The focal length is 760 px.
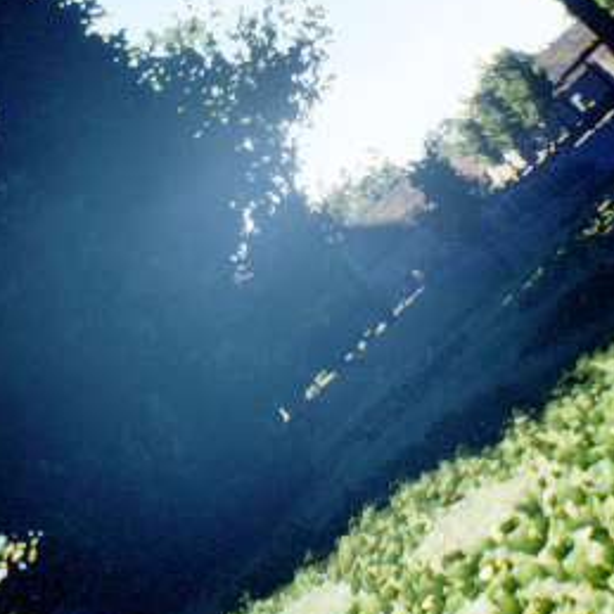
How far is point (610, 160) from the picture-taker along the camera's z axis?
18262 mm

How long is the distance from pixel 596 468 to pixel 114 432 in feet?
38.1

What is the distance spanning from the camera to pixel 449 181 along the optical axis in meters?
24.3

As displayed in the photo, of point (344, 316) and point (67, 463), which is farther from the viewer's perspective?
point (344, 316)

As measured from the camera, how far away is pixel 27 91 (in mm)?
25784

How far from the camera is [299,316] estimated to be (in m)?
26.2

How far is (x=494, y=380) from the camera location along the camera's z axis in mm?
8213

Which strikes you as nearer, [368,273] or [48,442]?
[48,442]

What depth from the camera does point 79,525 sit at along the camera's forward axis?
11.5m

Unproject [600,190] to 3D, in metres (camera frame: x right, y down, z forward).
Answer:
(5.57, -2.29, 14.37)

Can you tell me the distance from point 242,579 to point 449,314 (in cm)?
1840

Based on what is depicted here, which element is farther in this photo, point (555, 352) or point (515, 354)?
point (515, 354)

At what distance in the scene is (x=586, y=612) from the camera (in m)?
3.15

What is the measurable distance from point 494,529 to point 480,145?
194ft

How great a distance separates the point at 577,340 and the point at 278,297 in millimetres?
20518

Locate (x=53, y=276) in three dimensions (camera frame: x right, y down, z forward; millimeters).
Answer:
(-4442, -625, 13309)

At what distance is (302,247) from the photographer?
2490 centimetres

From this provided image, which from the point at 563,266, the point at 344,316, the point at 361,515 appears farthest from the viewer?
the point at 344,316

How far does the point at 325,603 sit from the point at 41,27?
23687 millimetres

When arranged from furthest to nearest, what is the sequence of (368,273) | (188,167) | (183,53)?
(368,273)
(183,53)
(188,167)

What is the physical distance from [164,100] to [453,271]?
14.6 meters

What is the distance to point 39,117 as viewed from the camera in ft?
87.4

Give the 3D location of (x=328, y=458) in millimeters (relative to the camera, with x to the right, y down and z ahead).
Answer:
(348, 2447, 13831)
